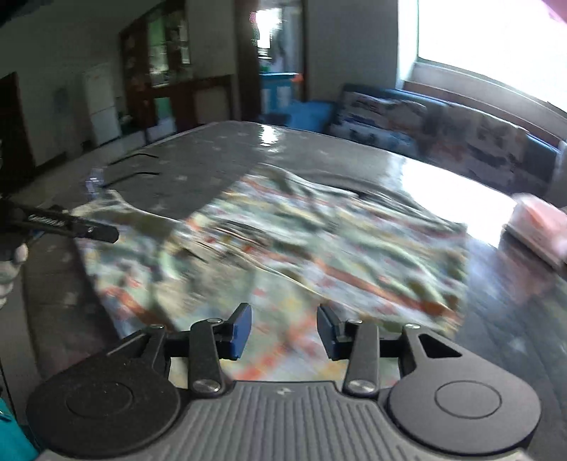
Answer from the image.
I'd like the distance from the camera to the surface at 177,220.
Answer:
Approximately 13.1 inches.
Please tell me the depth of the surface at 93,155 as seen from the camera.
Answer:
122.3 inches, roughly.
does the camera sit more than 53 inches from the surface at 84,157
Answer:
Yes
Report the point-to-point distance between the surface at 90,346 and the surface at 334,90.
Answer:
roughly 87.5 inches
